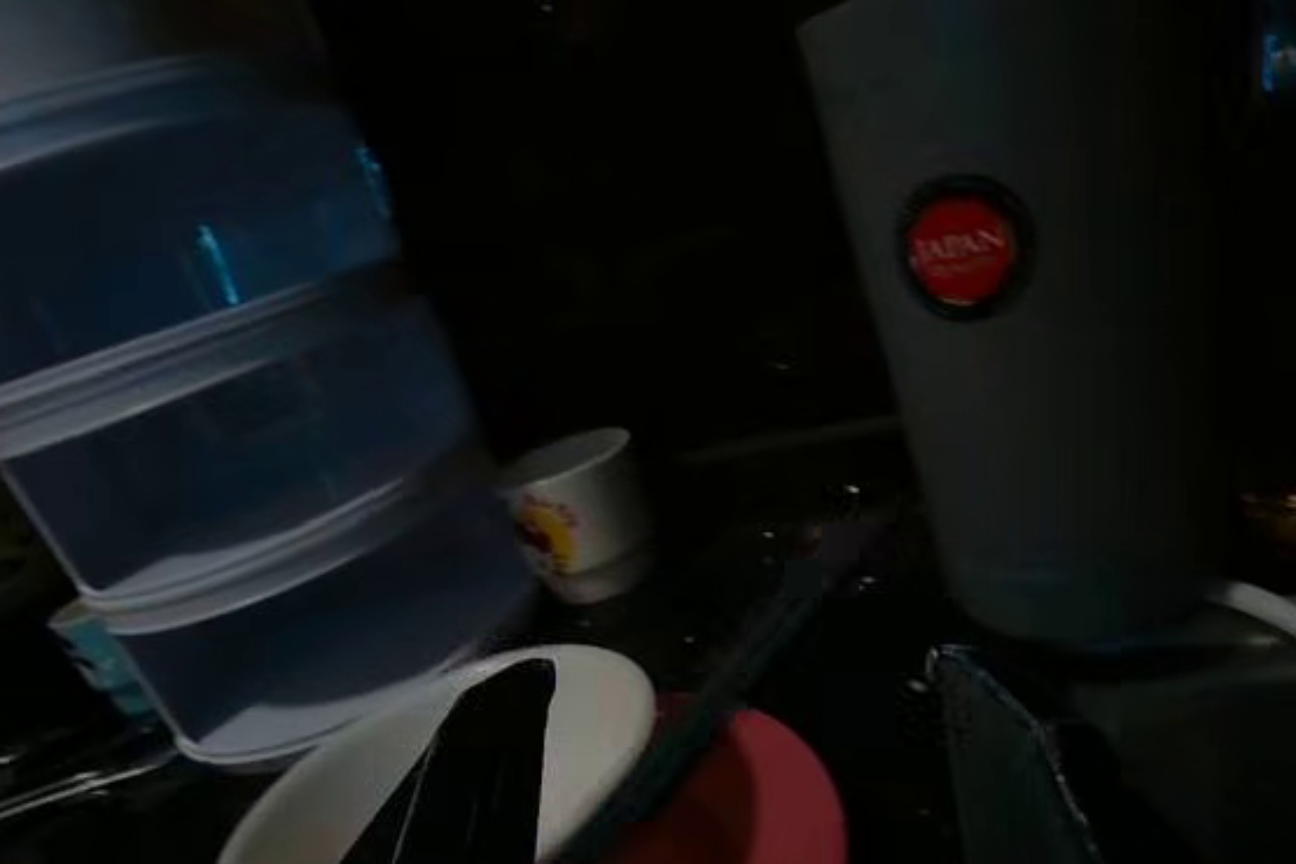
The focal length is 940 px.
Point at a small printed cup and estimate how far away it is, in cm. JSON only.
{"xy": [570, 491], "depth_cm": 50.7}
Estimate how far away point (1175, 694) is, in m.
0.361
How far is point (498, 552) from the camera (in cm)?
55.3
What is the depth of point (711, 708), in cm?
36.1
